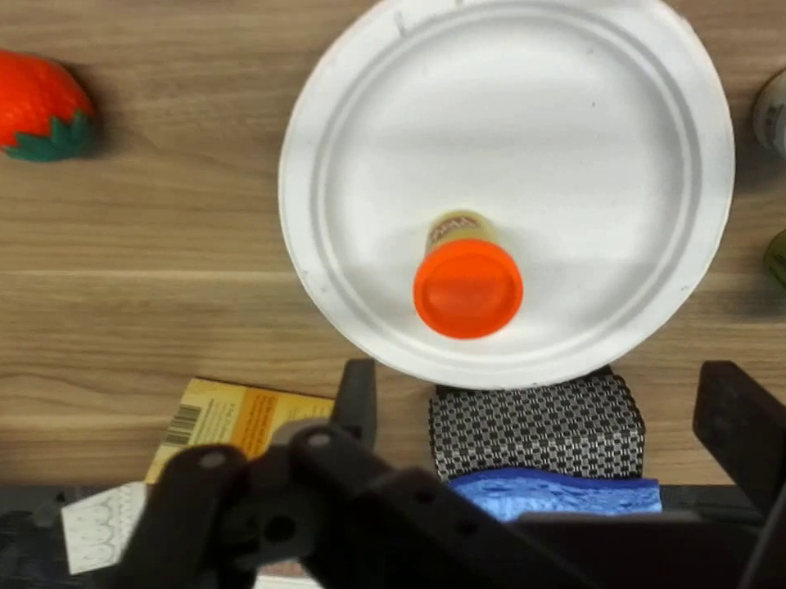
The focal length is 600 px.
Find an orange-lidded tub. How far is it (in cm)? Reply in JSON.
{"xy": [467, 277], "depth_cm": 26.8}
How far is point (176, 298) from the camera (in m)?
0.340
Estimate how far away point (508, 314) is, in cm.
27.6
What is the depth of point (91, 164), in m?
0.298
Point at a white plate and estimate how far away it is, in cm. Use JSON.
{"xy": [508, 148], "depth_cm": 29.4}
